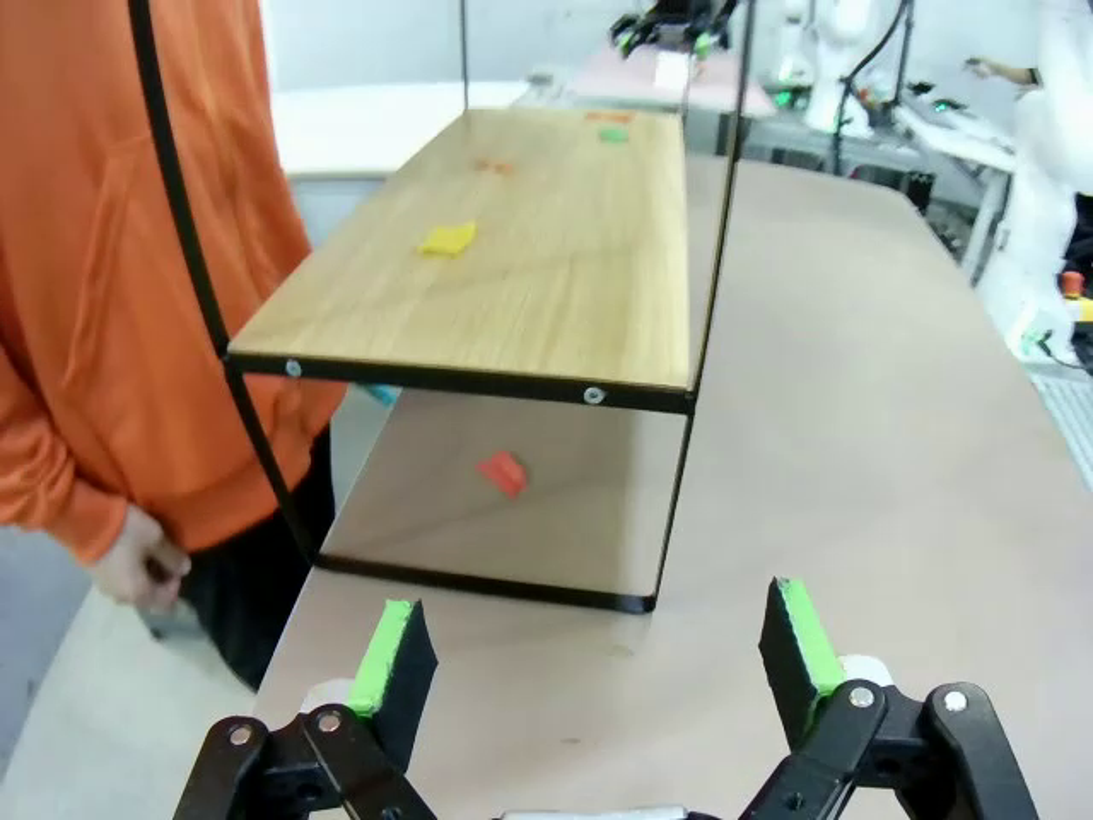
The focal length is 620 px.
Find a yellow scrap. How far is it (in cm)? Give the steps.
Pixel: (448, 240)
Endpoints: (422, 245), (474, 238)
Size in pixels = √((474 - 422)² + (245 - 238)²) = 52 px
Physical size ≈ 2.8 cm
Distance = focal length × physical size / size in pixels = 620 × 2.8 / 52 = 33.4 cm
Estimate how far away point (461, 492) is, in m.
0.405
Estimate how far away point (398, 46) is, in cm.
225.1
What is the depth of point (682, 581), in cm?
35.1
